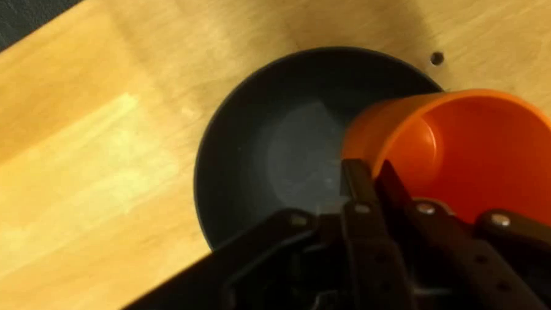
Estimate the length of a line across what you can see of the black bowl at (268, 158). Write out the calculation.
Real span ≈ 15.9 cm
Edges: (207, 239), (371, 51)
Apparent span = √((371 − 207)² + (239 − 51)²) = 249 px
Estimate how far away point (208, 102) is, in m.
0.331
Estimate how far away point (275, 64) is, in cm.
25.4
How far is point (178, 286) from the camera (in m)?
0.095
